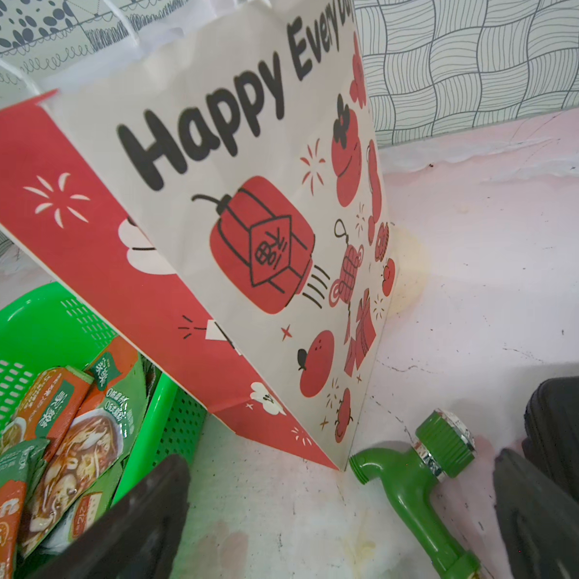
Sideways move to line up with the bag at (199, 210), please. Use cm. A rough figure will do.
Answer: 5 cm left
Along the approach axis only, how far from the fingertips to the bag at (199, 210), in cm? A rough figure will do.
Answer: 5 cm
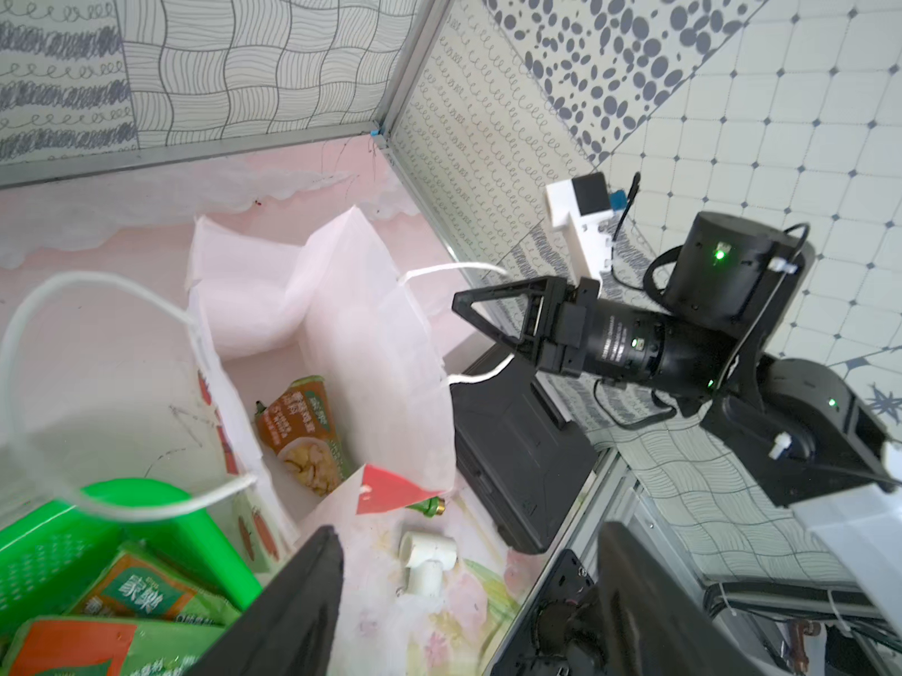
Sideways move to line up with the red paper gift bag at (368, 350), please. Use cm. A rough figure will do.
Answer: 9 cm left
Along the approach axis only, how far from the fingertips to the red paper gift bag at (368, 350), in cm? A rough figure will do.
Answer: 23 cm
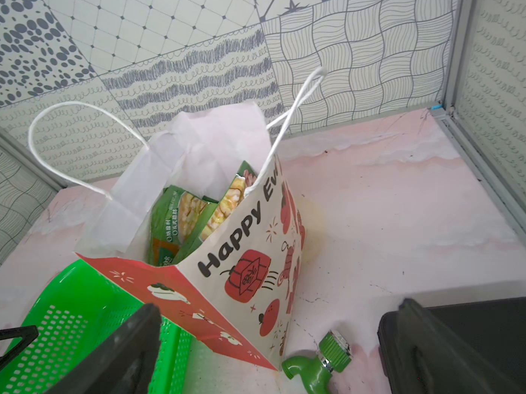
Sideways move to line up with the bag at (242, 247), please. Use cm. A rough figure will do.
Answer: 3 cm left
Along the approach axis only, how far from the fingertips to the green tap at (317, 363), in cm? A rough figure will do.
Answer: 12 cm
